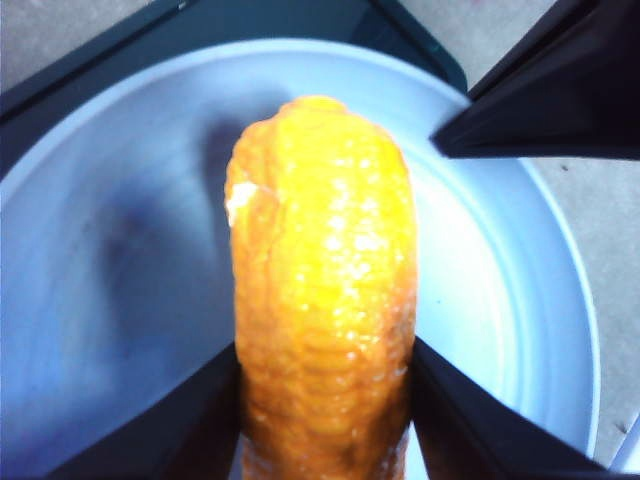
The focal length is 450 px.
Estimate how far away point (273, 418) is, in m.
0.095
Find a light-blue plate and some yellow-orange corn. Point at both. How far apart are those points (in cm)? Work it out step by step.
Light-blue plate: pixel (91, 281), depth ≈ 13.1 cm
Yellow-orange corn: pixel (322, 301), depth ≈ 9.0 cm
Offset across the image ≈ 6.6 cm
Depth offset = 13.1 − 9.0 = 4.1 cm
Straight-line distance = √(offset across the image² + depth offset²) = √(6.6² + 4.1²) = 7.8 cm
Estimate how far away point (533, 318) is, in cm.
18.6
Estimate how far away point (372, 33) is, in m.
0.299
